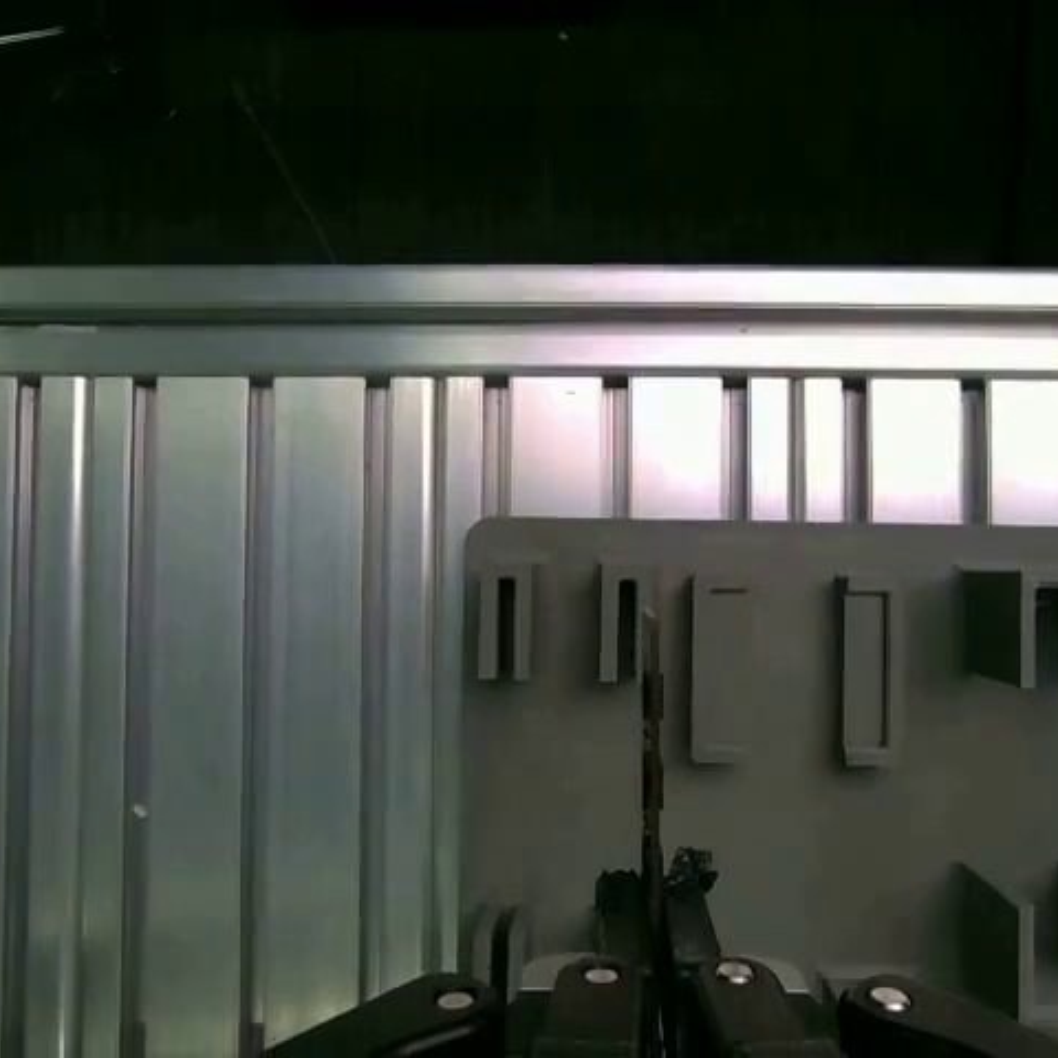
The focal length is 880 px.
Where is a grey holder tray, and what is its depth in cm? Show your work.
Pixel: (884, 739)
Edges: (805, 965), (813, 525)
Size in the image = sqrt((813 - 805)^2 + (965 - 525)^2) = 440 px
True size ≈ 14.1 cm
Depth = focal length * true size / size in the image = 880 * 14.1 / 440 = 28.2 cm
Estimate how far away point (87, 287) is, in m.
0.289
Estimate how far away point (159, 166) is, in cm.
109.5
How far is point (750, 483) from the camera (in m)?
0.287
